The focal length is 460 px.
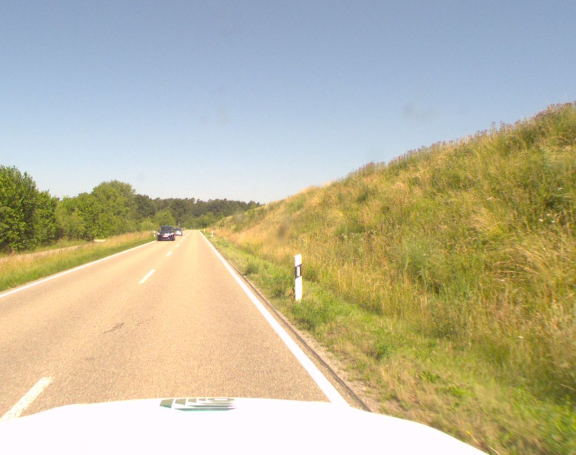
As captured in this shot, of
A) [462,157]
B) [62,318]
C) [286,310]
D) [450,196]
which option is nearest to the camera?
[62,318]

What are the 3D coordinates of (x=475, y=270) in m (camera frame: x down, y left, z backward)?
(0.76, -3.20, -9.15)

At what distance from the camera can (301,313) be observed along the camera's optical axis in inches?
300

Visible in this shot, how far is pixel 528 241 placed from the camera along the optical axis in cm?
907

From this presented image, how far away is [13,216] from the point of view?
27912mm

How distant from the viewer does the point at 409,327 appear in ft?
24.1

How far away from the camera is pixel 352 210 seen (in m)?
19.6

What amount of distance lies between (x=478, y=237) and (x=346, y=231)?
4.89m

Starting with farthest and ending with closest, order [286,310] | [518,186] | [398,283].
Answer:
[518,186], [398,283], [286,310]

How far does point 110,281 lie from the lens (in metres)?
11.8

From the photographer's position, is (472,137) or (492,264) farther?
(472,137)

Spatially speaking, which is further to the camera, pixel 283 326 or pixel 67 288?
pixel 67 288

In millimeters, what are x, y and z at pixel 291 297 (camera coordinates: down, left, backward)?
(1369, 43, -9318)

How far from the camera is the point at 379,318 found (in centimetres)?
824

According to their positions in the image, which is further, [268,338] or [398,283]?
[398,283]

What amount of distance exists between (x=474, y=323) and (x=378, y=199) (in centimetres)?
1386

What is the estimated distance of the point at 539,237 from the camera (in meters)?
8.95

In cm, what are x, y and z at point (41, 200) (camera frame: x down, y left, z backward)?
(-222, 2090, -3543)

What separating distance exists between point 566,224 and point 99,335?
7582mm

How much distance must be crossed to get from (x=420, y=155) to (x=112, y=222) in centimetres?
5717

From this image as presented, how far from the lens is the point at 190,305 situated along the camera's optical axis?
854cm

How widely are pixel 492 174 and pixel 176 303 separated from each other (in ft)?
33.6

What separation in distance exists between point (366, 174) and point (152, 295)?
21836mm
